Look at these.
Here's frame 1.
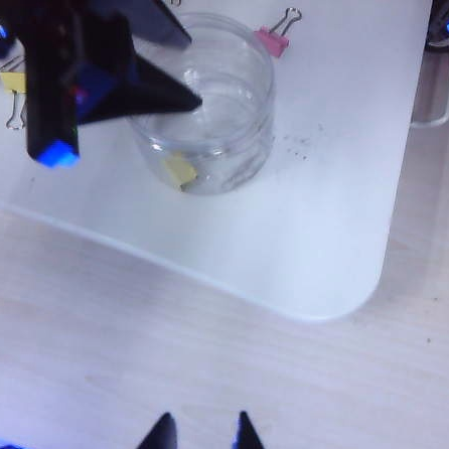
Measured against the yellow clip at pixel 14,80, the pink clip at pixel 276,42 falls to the right in the image.
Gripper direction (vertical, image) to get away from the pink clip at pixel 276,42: down.
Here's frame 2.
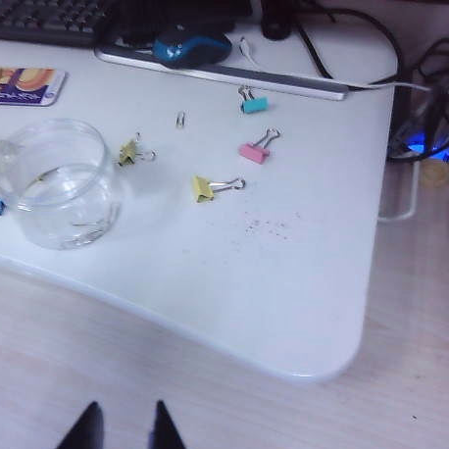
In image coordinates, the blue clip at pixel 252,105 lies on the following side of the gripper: right.
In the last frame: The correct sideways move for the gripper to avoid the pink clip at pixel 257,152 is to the left.
